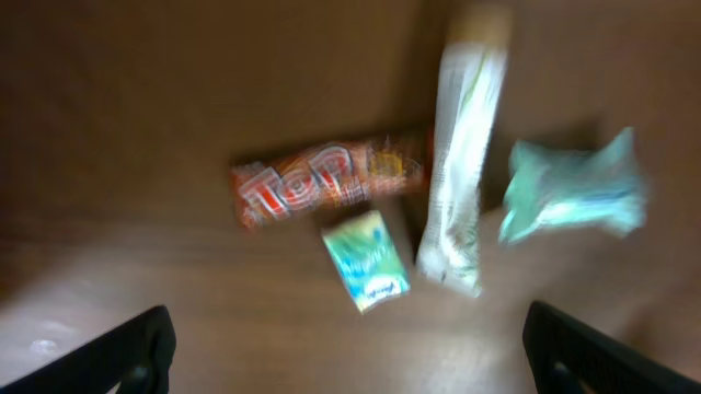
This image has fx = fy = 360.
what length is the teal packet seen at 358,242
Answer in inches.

3.0 inches end to end.

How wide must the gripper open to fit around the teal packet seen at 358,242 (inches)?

Best guess: 2.0 inches.

